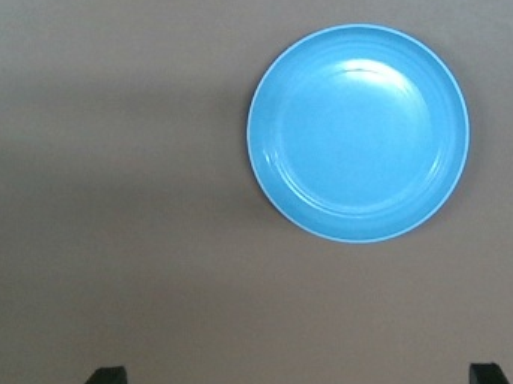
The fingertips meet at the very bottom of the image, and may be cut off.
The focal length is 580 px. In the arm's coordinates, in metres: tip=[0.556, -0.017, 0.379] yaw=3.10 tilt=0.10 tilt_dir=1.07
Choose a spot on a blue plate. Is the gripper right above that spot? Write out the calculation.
Blue plate: at (359, 133)
Going straight down, the gripper lands at: (339, 144)
Offset right in the image ~ 0.019 m
Offset up in the image ~ 0.009 m
Image right, in the arm's axes = (cos(yaw), sin(yaw)) = (cos(3.10), sin(3.10)) = (-0.999, 0.042)
Image up, in the arm's axes = (-sin(yaw), cos(yaw)) = (-0.042, -0.999)
Move = offset right * image right + offset up * image up = 0.019 * (-0.999, 0.042) + 0.009 * (-0.042, -0.999) = (-0.019, -0.008) m
Target = tip + move = (0.556, -0.017) + (-0.019, -0.008) = (0.537, -0.025) m
Distance to move = sqrt((-0.019)**2 + (-0.008)**2) = 0.021 m
Lined up (within 0.02 m)? 0.021 >= 0.02, so no
